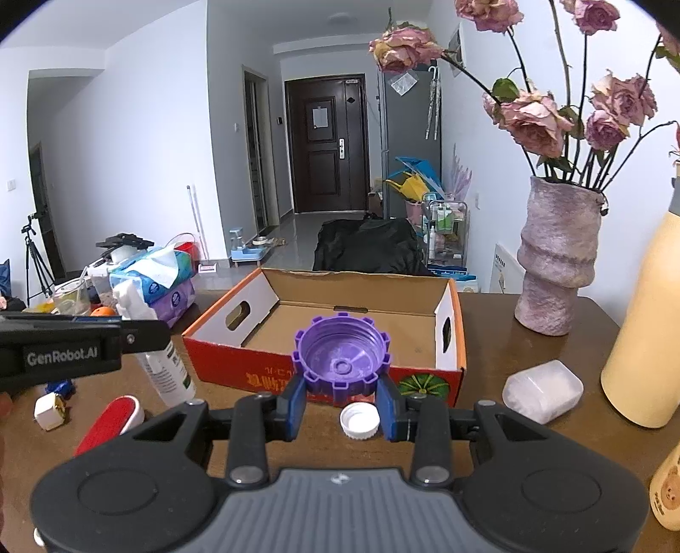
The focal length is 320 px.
Q1. relative to the purple screw cap @ <341, 356>, is the white spray bottle left or right in the picture? Return JSON.
A1. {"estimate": "left"}

Q2. Seen from the wrist camera, is moving the white spray bottle toward the cardboard box @ <430, 325> a move to the right or to the left? Return JSON.
A2. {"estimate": "right"}

Q3. is the purple screw cap @ <341, 356> more than 3 inches across
Return JSON.
A3. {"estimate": false}

Q4. Relative to where the purple screw cap @ <341, 356> is, is the cardboard box @ <430, 325> farther from the lens or closer to it? Return JSON.
A4. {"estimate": "farther"}

Q5. To end up at the white spray bottle, does the cardboard box @ <430, 325> have to move farther from the camera or closer to it? Return JSON.
A5. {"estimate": "closer"}

